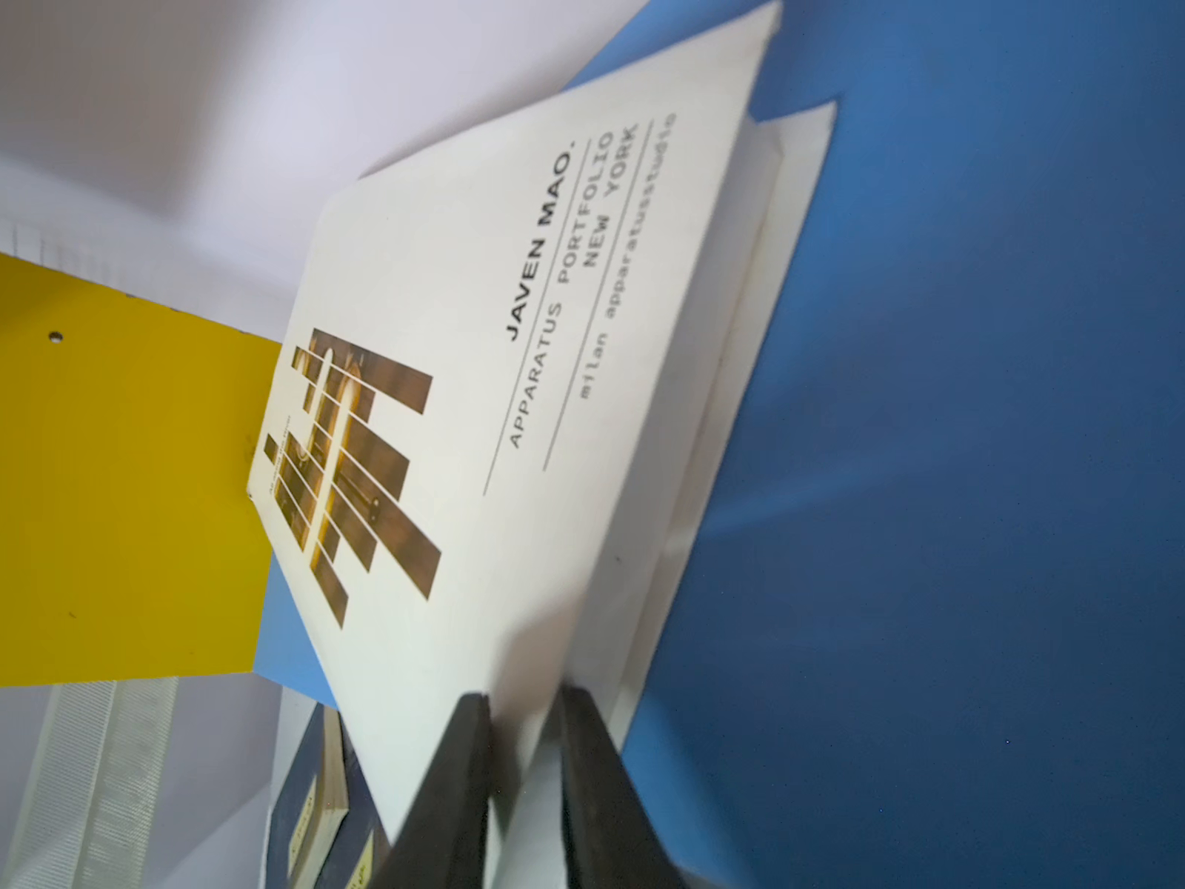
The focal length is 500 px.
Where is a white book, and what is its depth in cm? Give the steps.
Pixel: (536, 298)
Opposite edges: (368, 782), (612, 74)
Size in pixels = sqrt((612 - 368)^2 + (782 - 74)^2) = 749 px
Actual size: about 16.6 cm
Distance = focal length * actual size / size in pixels = 500 * 16.6 / 749 = 11.1 cm
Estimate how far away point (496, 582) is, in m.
0.100
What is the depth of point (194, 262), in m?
0.353
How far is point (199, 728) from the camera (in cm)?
63.1
